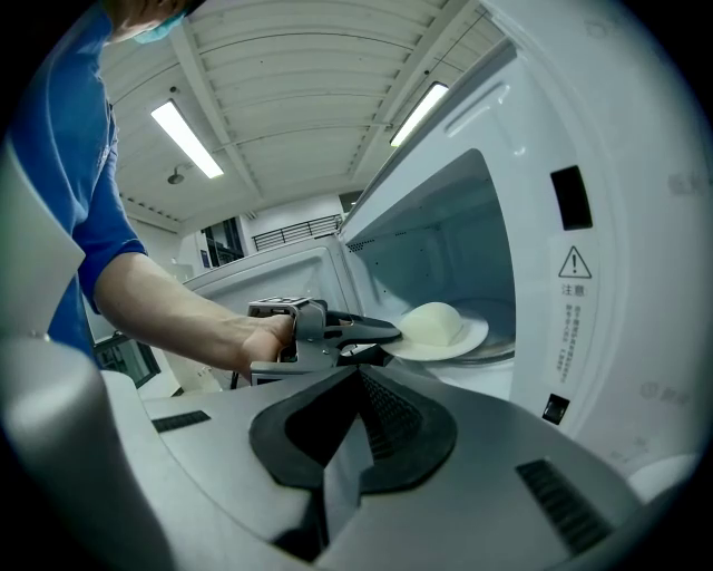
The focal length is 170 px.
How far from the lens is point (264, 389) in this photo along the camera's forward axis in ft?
0.215

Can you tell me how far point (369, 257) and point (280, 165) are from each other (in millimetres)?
2958

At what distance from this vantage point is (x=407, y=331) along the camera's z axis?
0.215 meters

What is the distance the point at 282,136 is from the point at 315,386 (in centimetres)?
271.2

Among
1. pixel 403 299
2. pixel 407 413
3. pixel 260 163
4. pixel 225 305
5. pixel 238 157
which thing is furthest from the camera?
pixel 260 163

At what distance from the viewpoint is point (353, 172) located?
2.897 metres

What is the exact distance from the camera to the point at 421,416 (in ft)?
0.171

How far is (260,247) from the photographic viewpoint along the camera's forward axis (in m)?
4.106

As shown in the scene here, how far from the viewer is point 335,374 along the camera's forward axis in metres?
0.090

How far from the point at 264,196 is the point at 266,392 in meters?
3.703

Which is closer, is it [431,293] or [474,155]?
[474,155]

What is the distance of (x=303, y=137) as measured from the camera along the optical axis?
176.9 centimetres

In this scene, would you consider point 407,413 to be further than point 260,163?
No

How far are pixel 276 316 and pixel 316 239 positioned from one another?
0.592 feet

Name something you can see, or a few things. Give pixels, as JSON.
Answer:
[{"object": "warning label", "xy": [572, 291]}, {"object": "turntable", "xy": [504, 347]}]

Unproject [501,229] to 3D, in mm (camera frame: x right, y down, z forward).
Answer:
(257, -102, 250)

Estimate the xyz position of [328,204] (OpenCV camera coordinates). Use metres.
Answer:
(-0.983, -2.181, 4.262)

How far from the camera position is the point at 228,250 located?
3733mm
